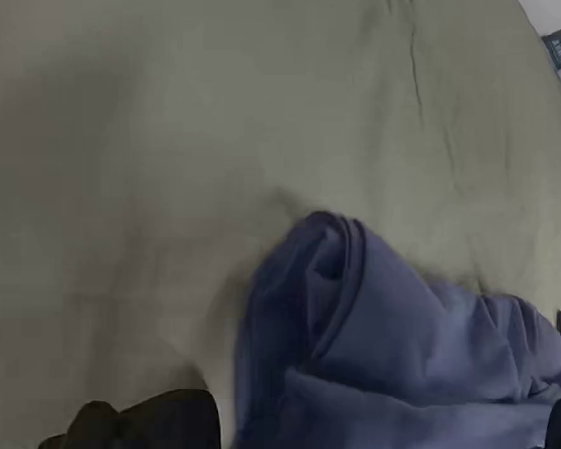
the surface at (x=111, y=369) to the surface at (x=246, y=207) straight line (mm)	80
farther from viewpoint the surface at (x=205, y=169) vs the surface at (x=556, y=177)	surface at (x=556, y=177)
straight-line distance the surface at (x=205, y=169) to the surface at (x=556, y=177) (mm)	636
the surface at (x=241, y=1) camera range (mm)	163
